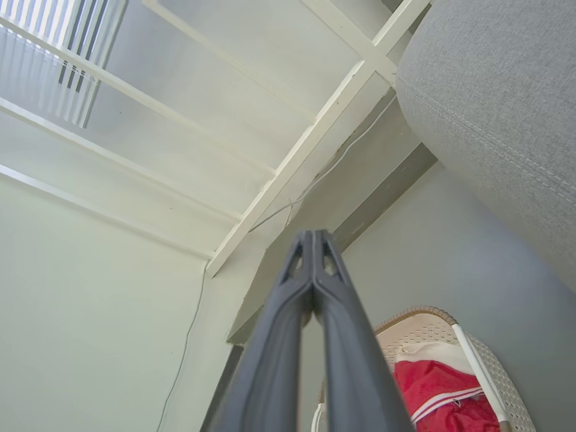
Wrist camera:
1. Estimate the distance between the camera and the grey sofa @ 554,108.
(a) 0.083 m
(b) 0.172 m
b
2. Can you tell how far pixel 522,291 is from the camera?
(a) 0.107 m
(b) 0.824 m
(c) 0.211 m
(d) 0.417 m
d
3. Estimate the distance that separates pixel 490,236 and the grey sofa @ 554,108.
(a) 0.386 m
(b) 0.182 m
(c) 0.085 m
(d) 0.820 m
a
